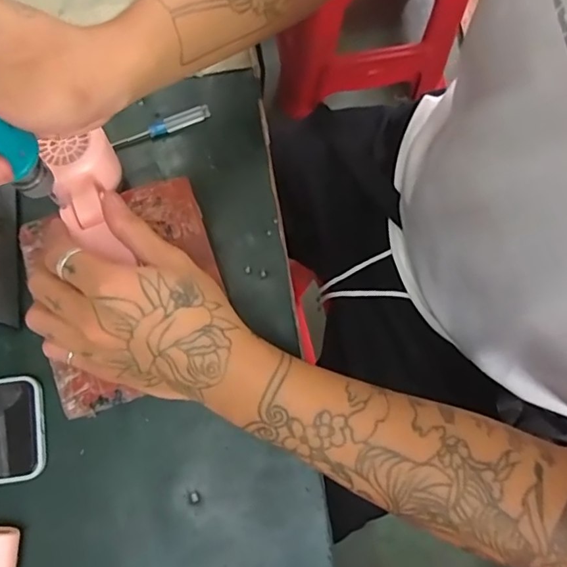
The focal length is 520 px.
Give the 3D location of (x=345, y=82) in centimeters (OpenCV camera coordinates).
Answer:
(12.8, -42.6, 112.5)

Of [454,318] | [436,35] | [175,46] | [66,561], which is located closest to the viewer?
[175,46]

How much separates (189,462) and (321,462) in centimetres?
11.6

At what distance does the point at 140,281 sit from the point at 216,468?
16.9 cm

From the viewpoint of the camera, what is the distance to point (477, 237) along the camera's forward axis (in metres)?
0.39

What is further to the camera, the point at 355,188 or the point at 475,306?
the point at 355,188

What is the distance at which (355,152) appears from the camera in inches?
23.98

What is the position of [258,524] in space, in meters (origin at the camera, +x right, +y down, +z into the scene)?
(-0.019, 0.176, 0.383)

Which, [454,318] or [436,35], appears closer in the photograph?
[454,318]

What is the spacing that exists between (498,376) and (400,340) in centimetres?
16.1

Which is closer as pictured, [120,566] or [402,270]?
[120,566]

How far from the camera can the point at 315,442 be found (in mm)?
319

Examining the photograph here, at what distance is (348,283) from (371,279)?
2.7cm

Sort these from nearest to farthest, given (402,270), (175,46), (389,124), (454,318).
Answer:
(175,46)
(454,318)
(402,270)
(389,124)

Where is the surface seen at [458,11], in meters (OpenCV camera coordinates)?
(0.332, -0.525, 1.042)

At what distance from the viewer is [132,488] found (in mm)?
379

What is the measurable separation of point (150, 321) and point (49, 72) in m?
0.14

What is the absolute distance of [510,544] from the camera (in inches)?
12.38

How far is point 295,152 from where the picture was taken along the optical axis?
25.21 inches

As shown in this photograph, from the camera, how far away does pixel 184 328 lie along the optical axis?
306 millimetres

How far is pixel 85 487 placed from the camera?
37.4 cm

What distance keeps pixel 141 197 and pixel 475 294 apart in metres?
0.26

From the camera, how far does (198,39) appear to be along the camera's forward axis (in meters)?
0.31
